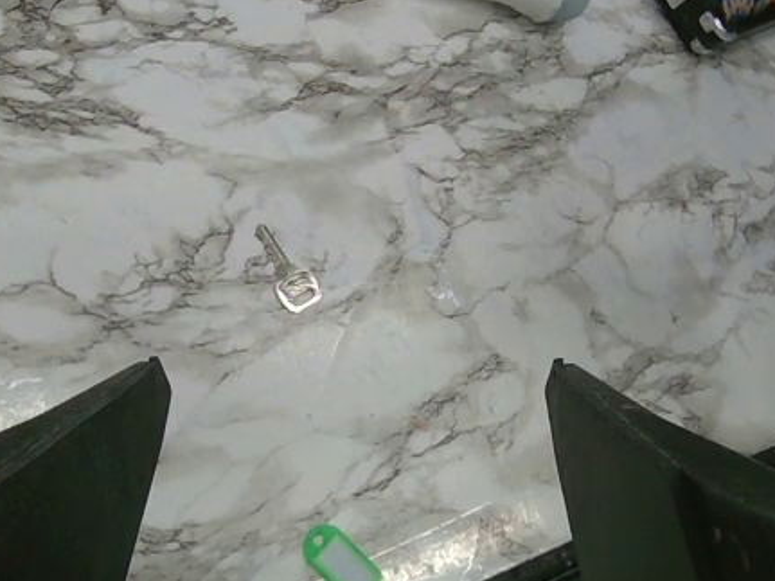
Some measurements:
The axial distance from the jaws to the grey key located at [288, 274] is 18 centimeters.
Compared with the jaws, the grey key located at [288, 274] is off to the left.
